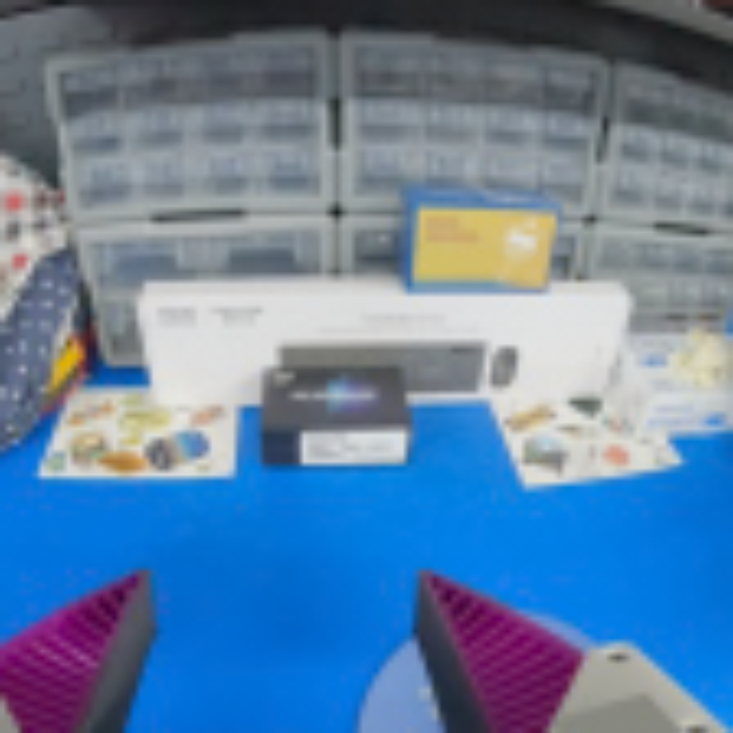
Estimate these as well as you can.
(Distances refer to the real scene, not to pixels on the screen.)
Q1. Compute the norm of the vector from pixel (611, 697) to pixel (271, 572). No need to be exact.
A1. Approximately 40 cm.

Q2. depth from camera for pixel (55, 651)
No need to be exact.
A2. Maybe 10 cm.

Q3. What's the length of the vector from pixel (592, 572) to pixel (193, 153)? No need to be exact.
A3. ~55 cm

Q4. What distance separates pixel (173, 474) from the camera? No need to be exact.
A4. Looks like 53 cm.

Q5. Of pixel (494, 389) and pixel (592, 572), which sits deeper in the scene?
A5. Pixel (494, 389), by depth.

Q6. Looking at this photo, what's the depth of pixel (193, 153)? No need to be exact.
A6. I'd say 52 cm.

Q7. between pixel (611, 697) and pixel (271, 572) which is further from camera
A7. Pixel (271, 572), I'd say.

